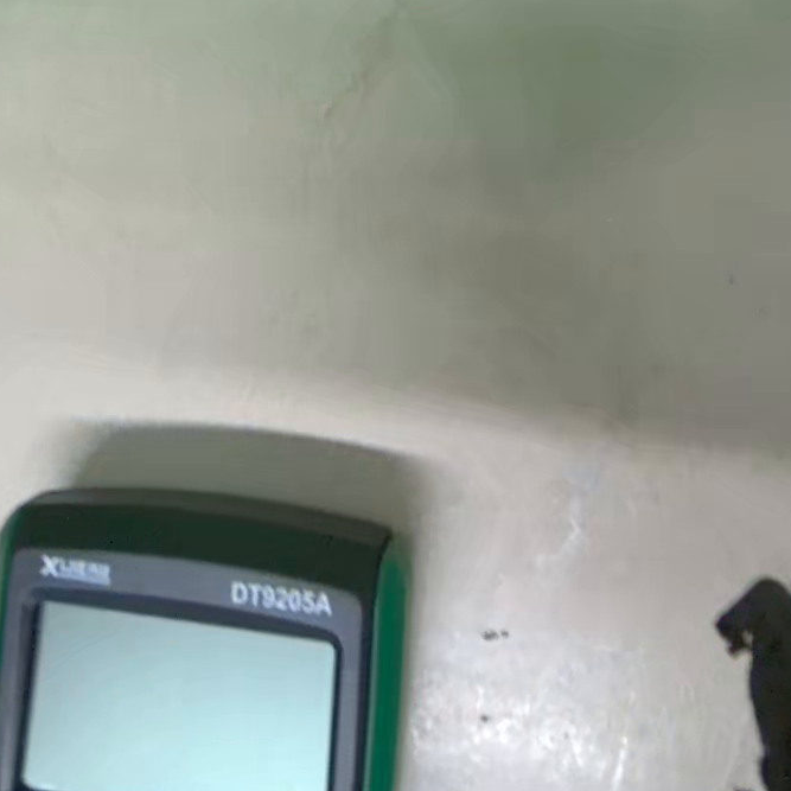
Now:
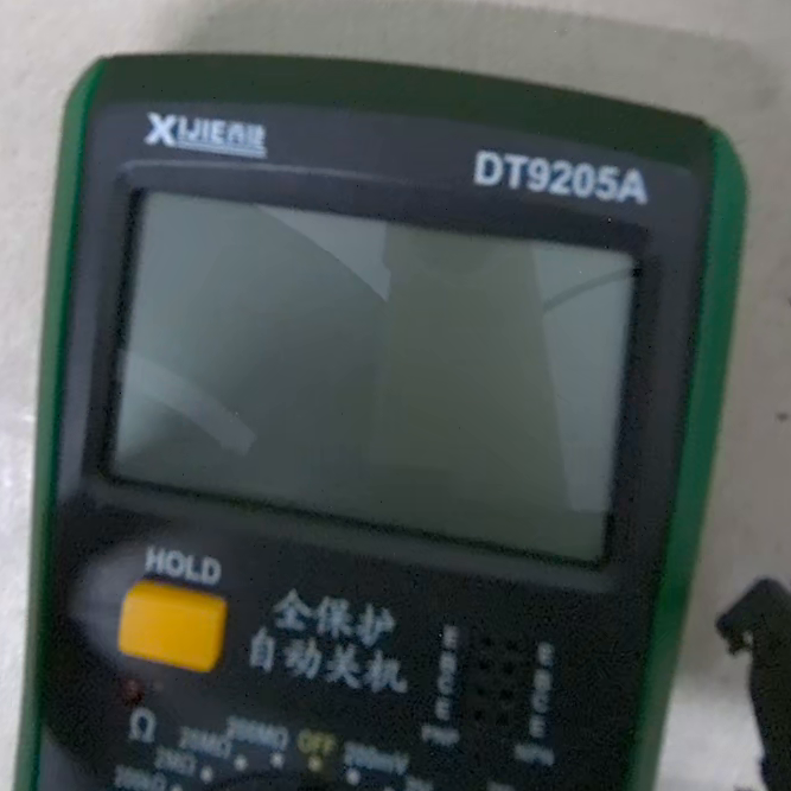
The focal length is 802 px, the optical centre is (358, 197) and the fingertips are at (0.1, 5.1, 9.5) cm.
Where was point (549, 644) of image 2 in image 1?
out of view
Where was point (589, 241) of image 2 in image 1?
[305, 634]
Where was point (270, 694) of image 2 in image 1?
out of view
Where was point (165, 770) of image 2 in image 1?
out of view
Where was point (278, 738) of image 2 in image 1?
out of view
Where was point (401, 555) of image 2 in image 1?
out of view
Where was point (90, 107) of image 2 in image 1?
[11, 545]
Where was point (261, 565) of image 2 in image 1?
out of view
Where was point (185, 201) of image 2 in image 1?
[66, 607]
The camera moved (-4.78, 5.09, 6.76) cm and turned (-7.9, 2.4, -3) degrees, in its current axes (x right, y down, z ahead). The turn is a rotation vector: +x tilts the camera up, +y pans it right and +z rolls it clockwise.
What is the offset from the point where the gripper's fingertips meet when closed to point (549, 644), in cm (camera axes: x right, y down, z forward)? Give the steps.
Match in image 1: out of view, so can't triangulate
Depth by eye ≈ 9.5 cm
Right of the camera ≈ 2.3 cm
Down from the camera ≈ 4.9 cm
From the fingertips = (right, down, depth) - fingertips = (2.3, 4.9, 9.5) - (0.1, 5.1, 9.5) = (2.2, -0.2, 0.0) cm
Would the fingertips close on that exact spot? maybe
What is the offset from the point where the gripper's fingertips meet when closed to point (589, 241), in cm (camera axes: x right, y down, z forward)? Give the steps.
Match in image 1: (305, 634)
Lens distortion: small
Without the rotation = (305, 634) rotated by (7.9, -2.4, 3) degrees = (257, 497)
Disparity in x = 257 - 589 = -332 px
Pixels from centre = 257 - 358 = -101 px
Depth = (focal length * move right - pixels from centre * move ahead) / disparity = (802 * (-4.78) - (-101) * 6.76) / (-332) = (-3833.56 - (-682.76)) / (-332) = -3150.8 / (-332) = 9.5 cm
Right of the camera = (x - centre x) * depth / focal length = (589 - 358) * 9.5 / 802 = 2.7 cm
Down from the camera = (y - centre y) * depth / focal length = (241 - 197) * 9.5 / 802 = 0.5 cm
From the fingertips = (right, down, depth) - fingertips = (2.7, 0.5, 9.5) - (0.1, 5.1, 9.5) = (2.6, -4.6, 0.0) cm
Would the fingertips close on that exact spot? no
